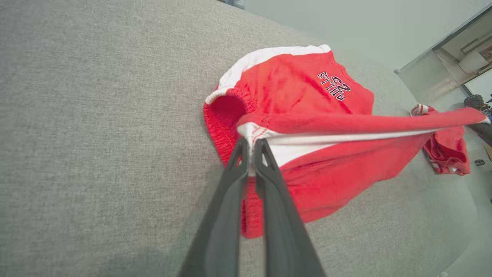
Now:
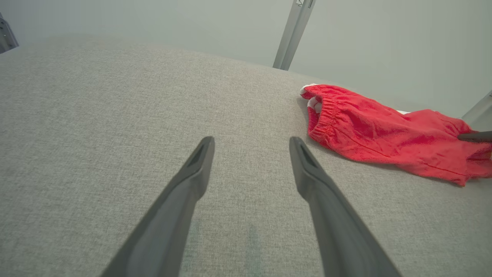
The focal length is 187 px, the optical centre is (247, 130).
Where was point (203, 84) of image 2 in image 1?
[97, 33]
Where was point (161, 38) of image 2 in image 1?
out of view
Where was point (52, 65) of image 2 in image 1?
out of view
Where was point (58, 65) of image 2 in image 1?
out of view
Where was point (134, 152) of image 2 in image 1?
out of view
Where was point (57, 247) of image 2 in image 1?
out of view
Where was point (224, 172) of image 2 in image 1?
[127, 190]
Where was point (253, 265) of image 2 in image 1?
out of view
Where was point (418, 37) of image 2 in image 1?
out of view
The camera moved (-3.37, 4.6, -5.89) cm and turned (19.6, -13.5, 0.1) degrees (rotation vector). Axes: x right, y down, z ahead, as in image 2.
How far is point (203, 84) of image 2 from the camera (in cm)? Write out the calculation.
In image 1: (97, 33)
Lens distortion: too large to triangulate
Depth by eye: about 28.8 cm
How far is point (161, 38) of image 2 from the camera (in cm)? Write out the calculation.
In image 1: out of view, so can't triangulate
Depth by eye: about 65.1 cm
